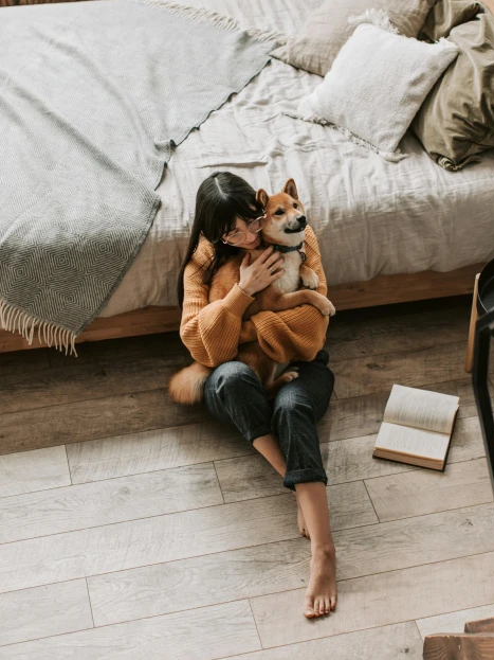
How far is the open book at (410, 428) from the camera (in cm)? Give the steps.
Opposite edges: (424, 389), (408, 464)
Physical size ≈ 18.7 cm
Size in the image = √((424 − 408)² + (464 − 389)²) = 77 px
Focal length ≈ 920 px
Depth = focal length × physical size / size in the image = 920 × 18.7 / 77 = 223.4 cm
